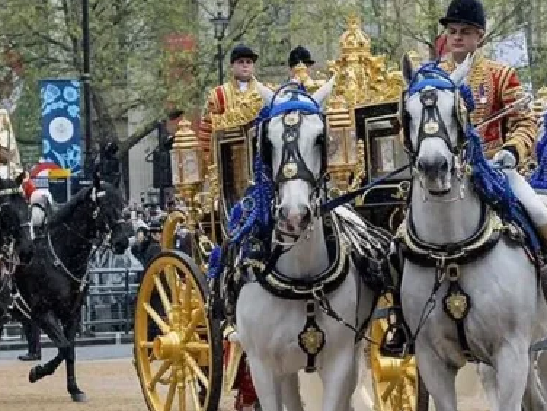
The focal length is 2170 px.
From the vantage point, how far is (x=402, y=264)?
35.4 ft

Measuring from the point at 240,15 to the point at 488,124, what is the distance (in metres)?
40.1

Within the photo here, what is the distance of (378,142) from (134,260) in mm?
20737

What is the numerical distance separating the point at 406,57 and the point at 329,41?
129 feet

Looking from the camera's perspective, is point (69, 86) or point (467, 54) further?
point (69, 86)

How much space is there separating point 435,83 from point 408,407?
5804 mm

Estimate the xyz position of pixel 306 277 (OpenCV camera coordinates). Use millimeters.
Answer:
(158, 348, 10502)

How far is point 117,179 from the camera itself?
32.9 m

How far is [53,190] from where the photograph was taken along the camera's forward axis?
37196mm

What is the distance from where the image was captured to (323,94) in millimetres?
10823

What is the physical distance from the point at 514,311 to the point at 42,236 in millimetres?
12336

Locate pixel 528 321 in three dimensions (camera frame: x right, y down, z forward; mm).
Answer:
(1245, 564, 10576)

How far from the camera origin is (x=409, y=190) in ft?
36.0

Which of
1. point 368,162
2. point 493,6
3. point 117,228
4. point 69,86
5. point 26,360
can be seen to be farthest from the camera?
point 493,6

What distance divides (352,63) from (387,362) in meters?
2.19

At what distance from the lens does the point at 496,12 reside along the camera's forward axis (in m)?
48.8

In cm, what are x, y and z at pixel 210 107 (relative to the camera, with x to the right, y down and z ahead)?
(-46, -72, 1594)

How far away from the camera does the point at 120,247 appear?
956 inches

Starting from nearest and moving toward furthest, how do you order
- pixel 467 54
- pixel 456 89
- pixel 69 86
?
pixel 456 89
pixel 467 54
pixel 69 86

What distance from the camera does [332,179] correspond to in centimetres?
1375

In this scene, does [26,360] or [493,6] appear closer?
[26,360]

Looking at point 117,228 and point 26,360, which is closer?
point 117,228

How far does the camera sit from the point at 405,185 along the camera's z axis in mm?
12437
